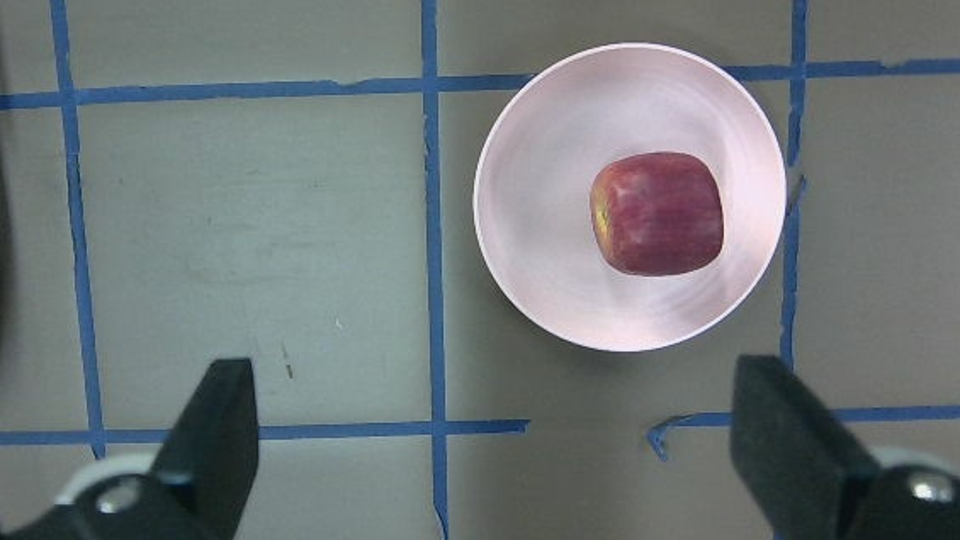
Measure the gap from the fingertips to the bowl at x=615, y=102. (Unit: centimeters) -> 37.8
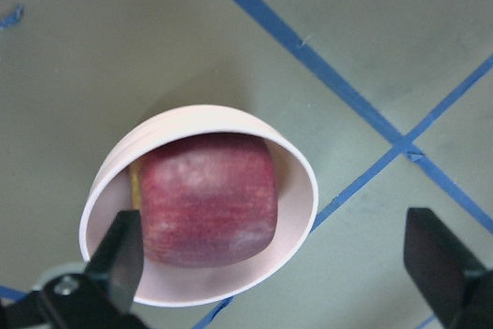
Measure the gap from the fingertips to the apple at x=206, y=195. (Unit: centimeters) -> 4.0
